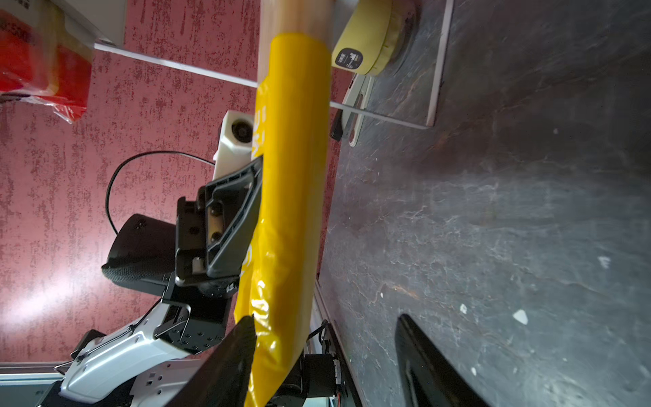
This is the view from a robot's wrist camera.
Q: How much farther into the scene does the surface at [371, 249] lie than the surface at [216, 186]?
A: Looks like 8.7 inches.
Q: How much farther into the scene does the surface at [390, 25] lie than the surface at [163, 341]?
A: Looks like 2.5 inches.
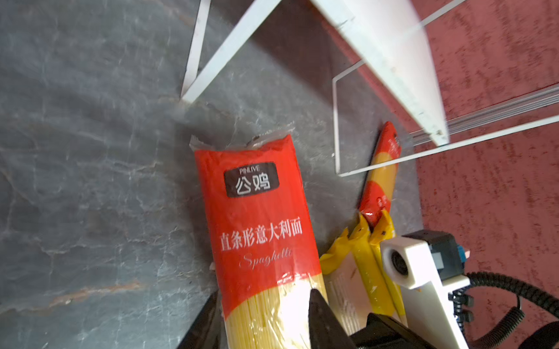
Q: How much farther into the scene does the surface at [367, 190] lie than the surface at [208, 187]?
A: Looks like 11.4 inches.
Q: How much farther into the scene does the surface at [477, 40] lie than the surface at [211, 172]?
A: Looks like 14.4 inches.
